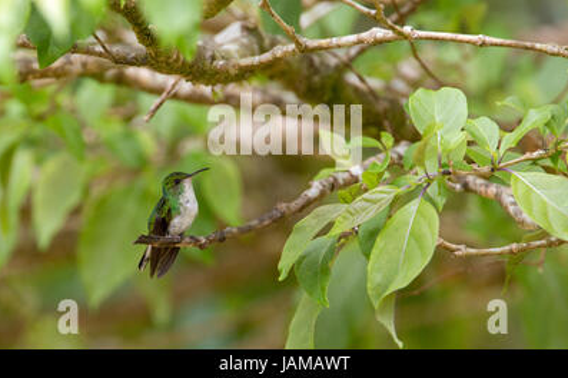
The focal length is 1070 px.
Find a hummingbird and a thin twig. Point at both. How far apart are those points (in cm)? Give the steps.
Hummingbird: pixel (170, 219), depth ≈ 76.5 cm
Thin twig: pixel (281, 208), depth ≈ 76.1 cm
Gap across the image ≈ 7.9 cm
Depth gap = 76.5 - 76.1 = 0.4 cm
Distance = √(gap across the image² + depth gap²) = √(7.9² + 0.4²) = 7.9 cm
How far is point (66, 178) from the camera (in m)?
1.10
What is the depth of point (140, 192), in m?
1.12
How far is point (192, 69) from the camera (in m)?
0.76
